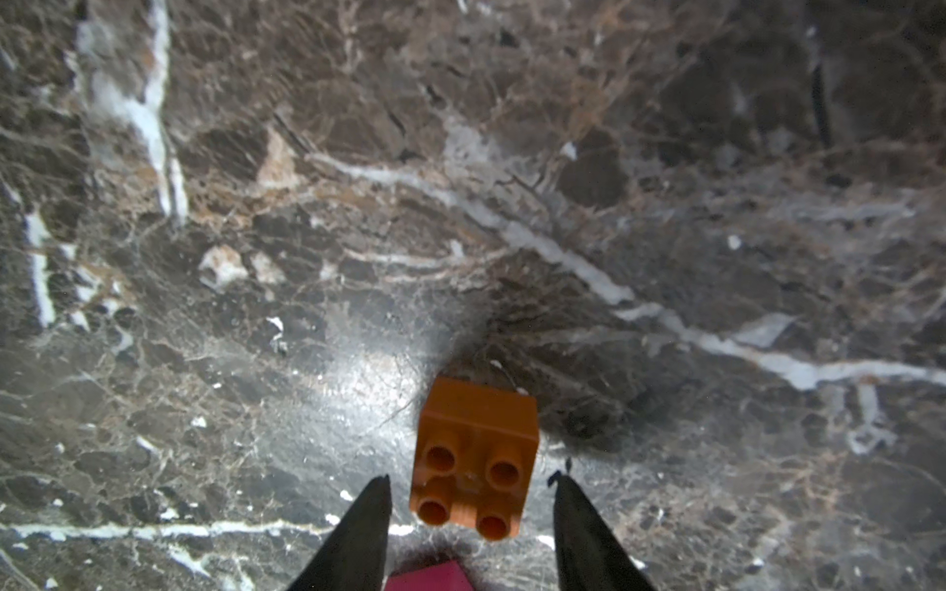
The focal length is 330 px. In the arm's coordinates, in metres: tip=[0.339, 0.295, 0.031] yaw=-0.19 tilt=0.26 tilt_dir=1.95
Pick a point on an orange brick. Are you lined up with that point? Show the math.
Orange brick: at (479, 425)
Going straight down, the gripper lands at: (470, 492)
Gap right in the image ≈ 0.004 m
Gap up in the image ≈ 0.023 m
Image right, in the arm's axes = (cos(yaw), sin(yaw)) = (cos(-0.19), sin(-0.19)) = (0.982, -0.189)
Image up, in the arm's axes = (-sin(yaw), cos(yaw)) = (0.189, 0.982)
Move = gap right × image right + gap up × image up = 0.004 × (0.982, -0.189) + 0.023 × (0.189, 0.982) = (0.008, 0.022) m
Target = tip + move = (0.339, 0.295) + (0.008, 0.022) = (0.347, 0.317) m
Length of the move = √(0.008² + 0.022²) = 0.023 m
Lined up (within 0.02 m)? 0.023 ≥ 0.02, so no
